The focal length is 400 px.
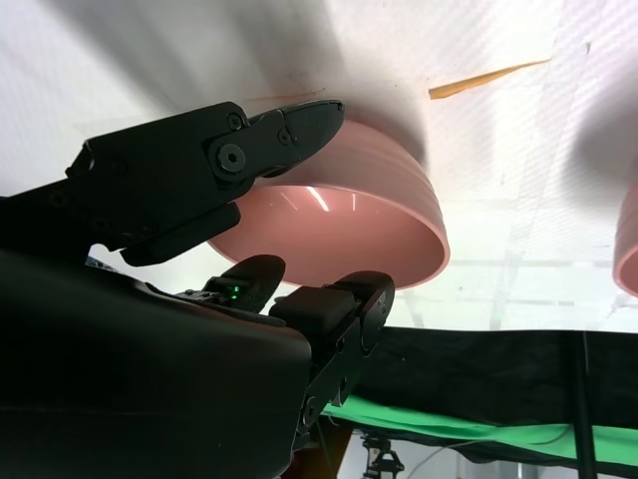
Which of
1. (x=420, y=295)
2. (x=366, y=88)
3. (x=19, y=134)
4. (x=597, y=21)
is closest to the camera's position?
(x=597, y=21)

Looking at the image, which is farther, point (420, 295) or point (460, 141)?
point (420, 295)

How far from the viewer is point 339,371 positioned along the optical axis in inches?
4.62

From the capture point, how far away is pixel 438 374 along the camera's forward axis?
717 millimetres

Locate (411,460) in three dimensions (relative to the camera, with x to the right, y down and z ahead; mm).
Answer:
(381, 929, 1660)

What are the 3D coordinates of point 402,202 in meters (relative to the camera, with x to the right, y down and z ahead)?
(0.028, -0.014, 0.139)

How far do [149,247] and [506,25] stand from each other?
0.14 meters

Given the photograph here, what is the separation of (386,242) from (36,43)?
192mm

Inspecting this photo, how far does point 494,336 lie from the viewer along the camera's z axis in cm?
71.2

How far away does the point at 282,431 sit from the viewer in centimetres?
8.9

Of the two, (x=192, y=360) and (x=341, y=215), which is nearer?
(x=192, y=360)

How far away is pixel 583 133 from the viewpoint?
176mm

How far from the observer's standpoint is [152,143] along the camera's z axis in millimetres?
79

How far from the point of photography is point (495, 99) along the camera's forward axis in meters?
0.17

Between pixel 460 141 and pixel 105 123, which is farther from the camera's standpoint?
pixel 105 123

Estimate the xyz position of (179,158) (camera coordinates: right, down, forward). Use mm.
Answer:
(-30, -18, 83)

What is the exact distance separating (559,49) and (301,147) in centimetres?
10.6

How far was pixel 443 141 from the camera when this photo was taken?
0.20 metres

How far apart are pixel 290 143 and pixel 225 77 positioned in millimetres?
90

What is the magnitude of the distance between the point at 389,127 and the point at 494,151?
55mm

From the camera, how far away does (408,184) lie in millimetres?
147

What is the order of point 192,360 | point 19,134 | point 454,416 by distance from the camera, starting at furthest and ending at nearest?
point 454,416
point 19,134
point 192,360

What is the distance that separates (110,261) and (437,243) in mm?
397
